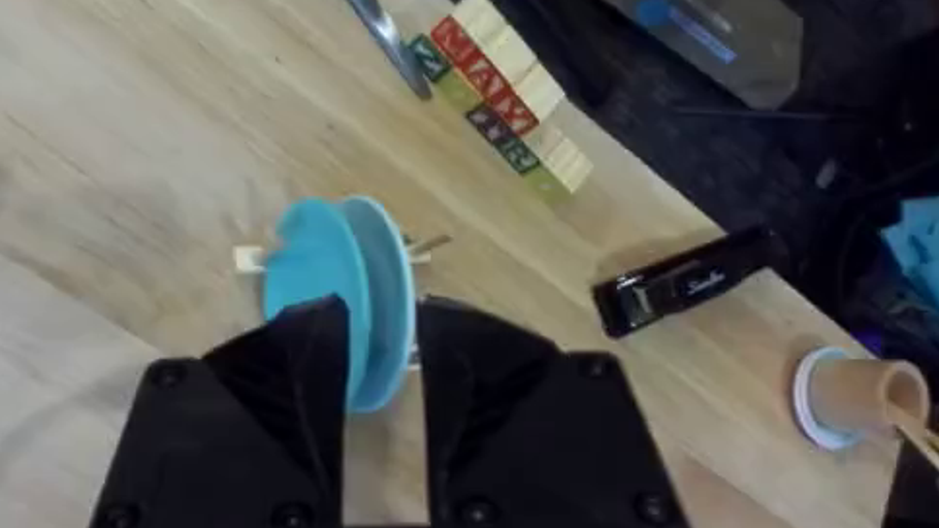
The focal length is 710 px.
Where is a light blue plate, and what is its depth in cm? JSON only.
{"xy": [379, 237], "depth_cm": 35.2}
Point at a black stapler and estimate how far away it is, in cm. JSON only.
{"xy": [654, 292], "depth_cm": 48.4}
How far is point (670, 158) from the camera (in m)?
1.773
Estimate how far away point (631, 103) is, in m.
1.740
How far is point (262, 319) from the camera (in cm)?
42.7
